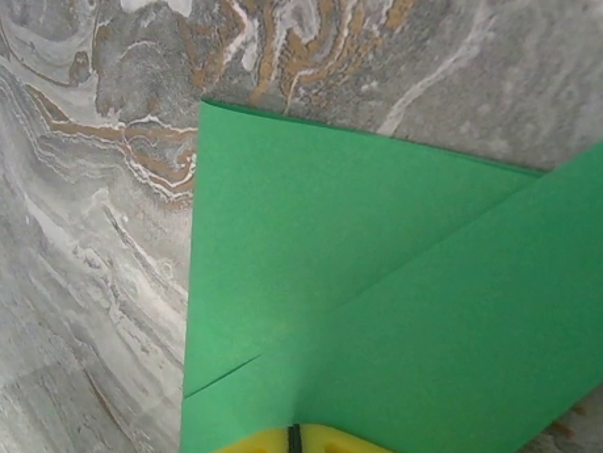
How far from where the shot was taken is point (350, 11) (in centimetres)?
7.2

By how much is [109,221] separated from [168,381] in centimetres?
4.1

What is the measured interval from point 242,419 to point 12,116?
10.8 centimetres

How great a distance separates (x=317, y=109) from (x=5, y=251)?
136mm

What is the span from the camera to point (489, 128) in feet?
0.207

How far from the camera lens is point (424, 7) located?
0.215 ft

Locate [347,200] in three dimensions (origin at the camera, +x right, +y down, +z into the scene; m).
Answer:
(0.007, -0.004, 0.076)

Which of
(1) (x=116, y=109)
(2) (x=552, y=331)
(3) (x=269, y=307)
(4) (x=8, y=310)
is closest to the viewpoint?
(2) (x=552, y=331)

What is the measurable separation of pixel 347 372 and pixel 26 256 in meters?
0.120

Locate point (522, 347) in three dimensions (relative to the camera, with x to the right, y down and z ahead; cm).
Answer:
(2.8, 1.5, 6.4)

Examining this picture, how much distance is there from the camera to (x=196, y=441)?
11.1cm

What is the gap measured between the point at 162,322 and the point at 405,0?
83 millimetres

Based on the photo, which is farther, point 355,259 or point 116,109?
point 116,109

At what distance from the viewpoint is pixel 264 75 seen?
8.3 centimetres

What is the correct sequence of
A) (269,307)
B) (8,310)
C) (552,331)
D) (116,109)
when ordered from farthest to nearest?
(8,310), (116,109), (269,307), (552,331)

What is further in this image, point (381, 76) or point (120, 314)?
point (120, 314)

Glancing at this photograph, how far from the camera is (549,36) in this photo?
0.057 meters

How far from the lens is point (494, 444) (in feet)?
0.225

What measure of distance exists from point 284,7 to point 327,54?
0.036 feet

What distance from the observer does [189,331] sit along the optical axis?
0.344 feet

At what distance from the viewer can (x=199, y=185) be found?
9.5 cm

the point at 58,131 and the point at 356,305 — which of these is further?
the point at 58,131

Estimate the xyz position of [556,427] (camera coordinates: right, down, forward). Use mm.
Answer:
(32, 26, 64)
